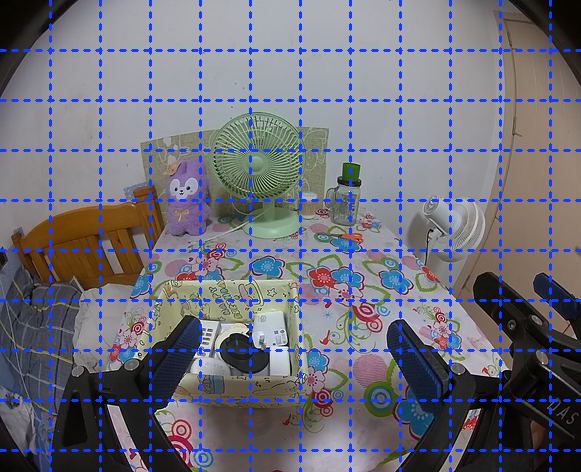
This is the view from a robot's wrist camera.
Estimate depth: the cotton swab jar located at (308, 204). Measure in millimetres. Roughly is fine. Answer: 676 mm.
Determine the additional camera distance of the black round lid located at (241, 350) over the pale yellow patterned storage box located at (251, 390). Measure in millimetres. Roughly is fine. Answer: 88 mm.
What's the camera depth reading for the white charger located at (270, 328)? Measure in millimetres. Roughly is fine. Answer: 293 mm.
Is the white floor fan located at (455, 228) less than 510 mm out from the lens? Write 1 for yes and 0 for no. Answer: 0
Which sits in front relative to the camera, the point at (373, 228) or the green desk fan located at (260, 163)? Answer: The green desk fan located at (260, 163).
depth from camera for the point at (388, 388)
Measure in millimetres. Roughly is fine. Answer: 259 mm.
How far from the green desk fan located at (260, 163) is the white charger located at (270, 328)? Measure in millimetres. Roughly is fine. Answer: 328 mm.
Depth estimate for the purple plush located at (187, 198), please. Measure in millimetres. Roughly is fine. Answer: 554 mm.
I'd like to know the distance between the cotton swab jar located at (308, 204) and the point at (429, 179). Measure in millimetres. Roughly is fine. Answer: 585 mm.
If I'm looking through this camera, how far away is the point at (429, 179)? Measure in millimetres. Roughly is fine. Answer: 800 mm.
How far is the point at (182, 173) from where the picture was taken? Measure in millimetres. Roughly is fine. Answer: 559 mm.
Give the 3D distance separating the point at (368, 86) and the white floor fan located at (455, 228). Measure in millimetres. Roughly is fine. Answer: 619 mm.
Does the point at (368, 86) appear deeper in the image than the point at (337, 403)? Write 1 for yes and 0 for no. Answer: 1
